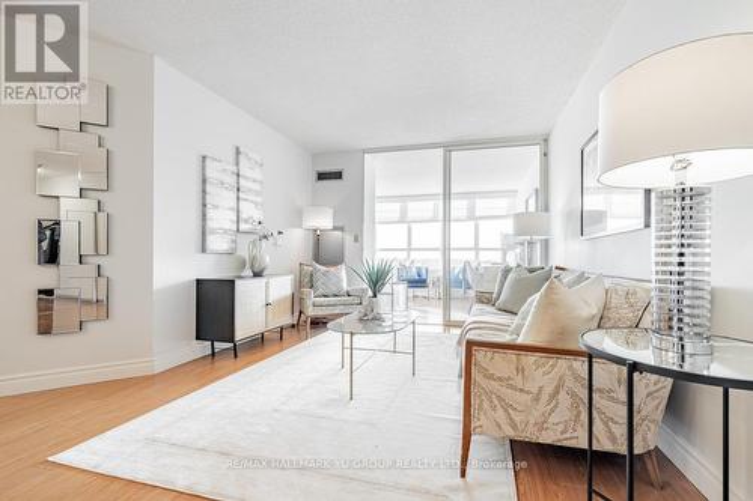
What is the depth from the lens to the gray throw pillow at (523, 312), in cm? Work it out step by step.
Opposite edges: (536, 292), (513, 337)
Physical size across the line of sight ≈ 30.3 cm
Apparent size = √((536 - 513)² + (337 - 292)²) = 51 px
Focal length ≈ 360 px
Depth = focal length · physical size / apparent size = 360 · 30.3 / 51 = 213.9 cm
